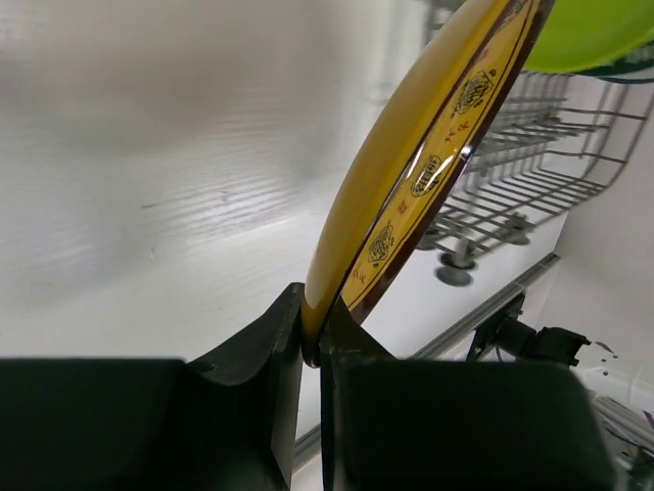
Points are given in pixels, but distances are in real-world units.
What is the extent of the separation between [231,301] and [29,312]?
0.12 m

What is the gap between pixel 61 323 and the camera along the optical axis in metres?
0.20

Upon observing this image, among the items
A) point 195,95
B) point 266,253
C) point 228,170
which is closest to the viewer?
point 195,95

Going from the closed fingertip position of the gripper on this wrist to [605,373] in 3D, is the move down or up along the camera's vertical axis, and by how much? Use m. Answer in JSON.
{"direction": "down", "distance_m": 0.172}

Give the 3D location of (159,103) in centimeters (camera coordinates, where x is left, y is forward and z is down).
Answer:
(8.1, 19.3, -7.1)

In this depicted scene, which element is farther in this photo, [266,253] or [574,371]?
[574,371]

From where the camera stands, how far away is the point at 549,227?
76.1 centimetres

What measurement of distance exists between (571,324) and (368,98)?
89.5 cm

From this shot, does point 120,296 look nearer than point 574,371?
Yes

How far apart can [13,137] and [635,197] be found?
3.088ft

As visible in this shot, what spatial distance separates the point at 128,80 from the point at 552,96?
0.51 metres

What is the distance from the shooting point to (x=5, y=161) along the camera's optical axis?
0.16 meters

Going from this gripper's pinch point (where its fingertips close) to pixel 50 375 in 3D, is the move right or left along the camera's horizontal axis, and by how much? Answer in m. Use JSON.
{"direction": "left", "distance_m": 0.017}

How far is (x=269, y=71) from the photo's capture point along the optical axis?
22.6cm

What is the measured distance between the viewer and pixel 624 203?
780 mm

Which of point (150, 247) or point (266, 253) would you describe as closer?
point (150, 247)

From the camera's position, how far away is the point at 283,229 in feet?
0.94

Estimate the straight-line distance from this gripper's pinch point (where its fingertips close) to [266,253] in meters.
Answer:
0.14

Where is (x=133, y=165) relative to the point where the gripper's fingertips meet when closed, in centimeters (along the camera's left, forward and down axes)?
(9.0, 4.7, -5.8)

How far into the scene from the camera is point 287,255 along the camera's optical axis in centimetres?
29.8

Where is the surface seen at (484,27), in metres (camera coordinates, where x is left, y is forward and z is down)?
(-0.032, 0.081, -0.045)

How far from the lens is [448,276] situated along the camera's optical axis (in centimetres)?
30.9

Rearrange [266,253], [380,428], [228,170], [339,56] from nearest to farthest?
1. [380,428]
2. [228,170]
3. [339,56]
4. [266,253]

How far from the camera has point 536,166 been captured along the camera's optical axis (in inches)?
22.60

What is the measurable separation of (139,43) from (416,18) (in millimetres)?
200

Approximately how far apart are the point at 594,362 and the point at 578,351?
28 mm

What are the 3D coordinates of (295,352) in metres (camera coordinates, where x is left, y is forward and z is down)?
(0.008, 0.105, 0.027)
